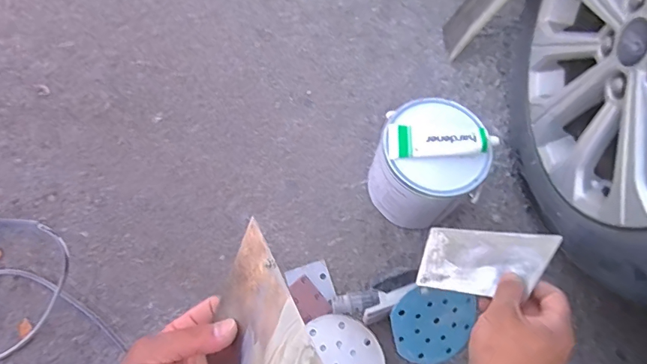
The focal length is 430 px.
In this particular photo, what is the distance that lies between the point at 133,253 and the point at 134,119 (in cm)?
25.7

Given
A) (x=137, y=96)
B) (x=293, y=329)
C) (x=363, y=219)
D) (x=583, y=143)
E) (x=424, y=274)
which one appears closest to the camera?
(x=293, y=329)

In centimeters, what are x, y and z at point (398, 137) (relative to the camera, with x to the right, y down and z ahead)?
(10.5, -6.3, 60.0)

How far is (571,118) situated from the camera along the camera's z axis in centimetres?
63.7

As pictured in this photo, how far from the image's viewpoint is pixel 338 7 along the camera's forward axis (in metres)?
0.92

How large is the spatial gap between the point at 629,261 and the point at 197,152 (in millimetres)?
667

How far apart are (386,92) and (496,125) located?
0.721ft

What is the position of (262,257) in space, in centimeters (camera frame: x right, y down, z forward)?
(-4.6, 5.7, 32.2)

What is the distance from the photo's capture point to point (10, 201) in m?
0.73

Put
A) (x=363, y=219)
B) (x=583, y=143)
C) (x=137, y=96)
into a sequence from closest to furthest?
(x=583, y=143) → (x=363, y=219) → (x=137, y=96)

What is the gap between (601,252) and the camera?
53.4 cm

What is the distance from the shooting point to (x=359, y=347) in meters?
0.65

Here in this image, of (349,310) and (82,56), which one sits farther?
(82,56)

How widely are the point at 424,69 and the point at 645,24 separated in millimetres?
401

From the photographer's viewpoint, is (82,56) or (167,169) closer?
(167,169)

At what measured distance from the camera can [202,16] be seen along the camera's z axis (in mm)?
914

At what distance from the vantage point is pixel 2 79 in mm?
833

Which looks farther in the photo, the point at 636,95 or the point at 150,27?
the point at 150,27

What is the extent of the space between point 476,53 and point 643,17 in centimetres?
38.9

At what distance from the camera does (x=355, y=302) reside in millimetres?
636

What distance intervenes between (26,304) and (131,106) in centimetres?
37.9

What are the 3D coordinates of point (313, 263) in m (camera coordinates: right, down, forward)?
(-0.017, 0.133, 0.697)

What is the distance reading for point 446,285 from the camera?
47.6 centimetres
